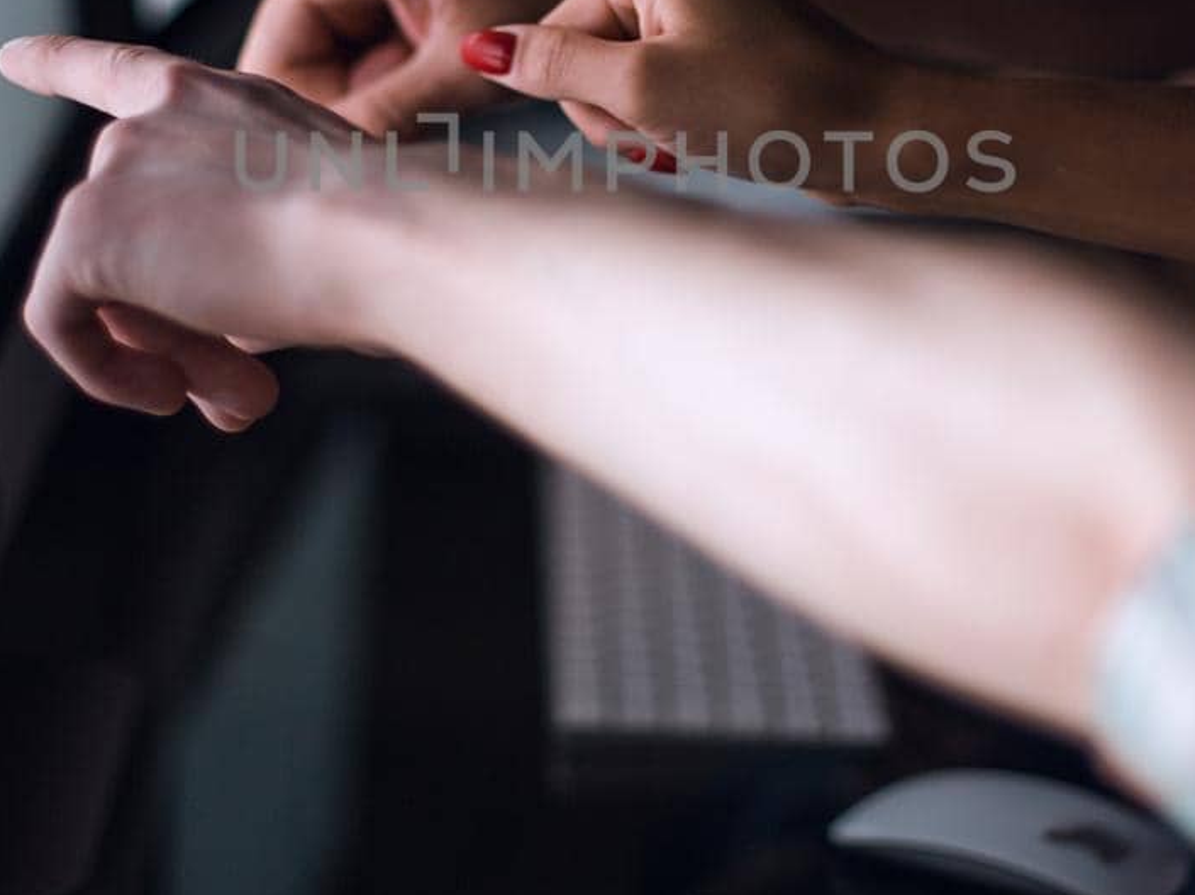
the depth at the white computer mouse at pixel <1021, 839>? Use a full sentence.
The image puts the white computer mouse at pixel <1021, 839> at a depth of 807 millimeters.

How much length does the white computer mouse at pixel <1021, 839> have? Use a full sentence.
Lengthwise, the white computer mouse at pixel <1021, 839> comes in at around 105 millimeters.

